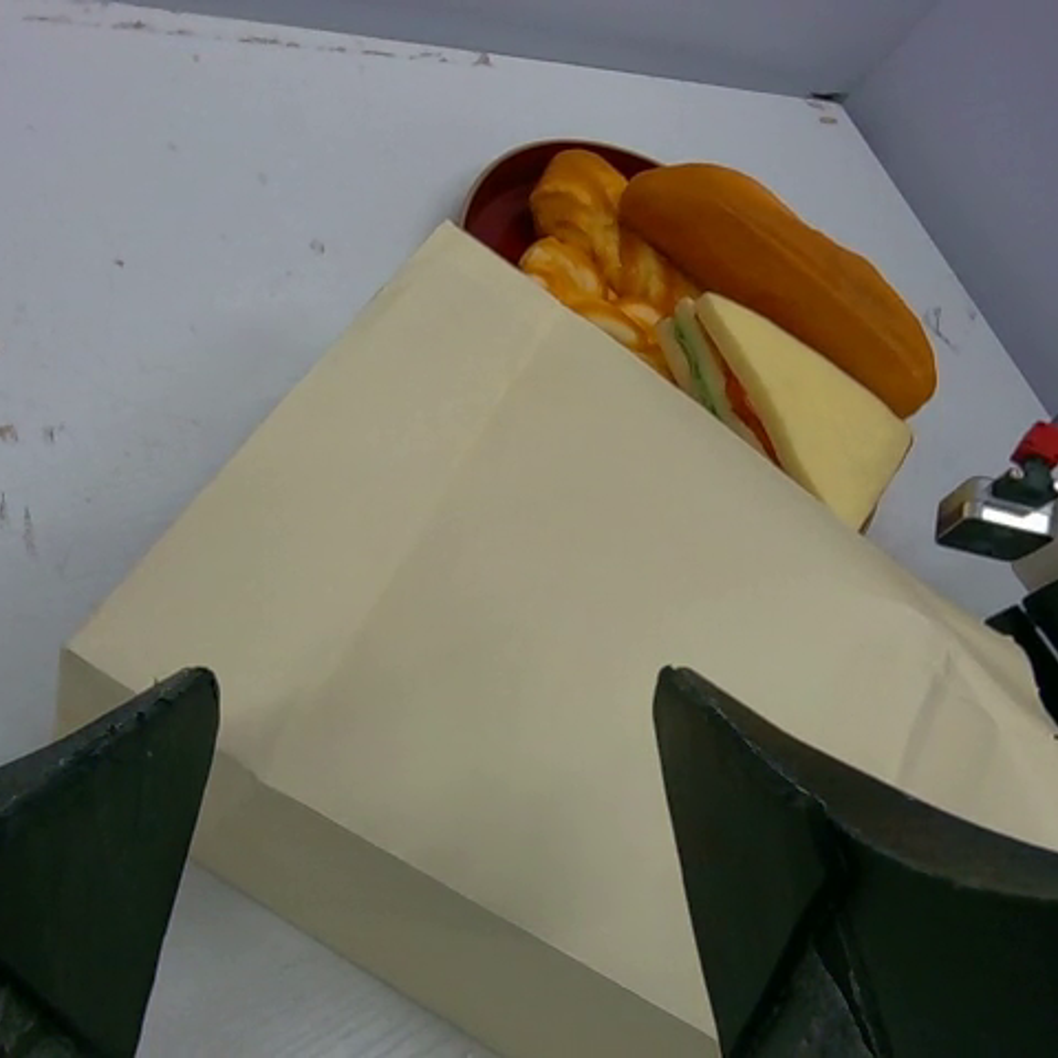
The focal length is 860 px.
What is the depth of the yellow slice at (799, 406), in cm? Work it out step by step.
Real size ≈ 12.7 cm
Opposite edges: (701, 323), (887, 482)
Apparent size = √((887 - 701)² + (482 - 323)²) = 245 px
Distance from the camera = focal length × real size / apparent size = 860 × 12.7 / 245 = 44.6 cm
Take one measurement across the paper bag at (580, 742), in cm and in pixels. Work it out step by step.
Real size ≈ 21.8 cm
Opposite edges: (395, 986), (784, 476)
Apparent size = √((784 - 395)² + (986 - 476)²) = 641 px
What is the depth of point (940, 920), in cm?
6.0
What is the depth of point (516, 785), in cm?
21.8
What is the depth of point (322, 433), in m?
0.247
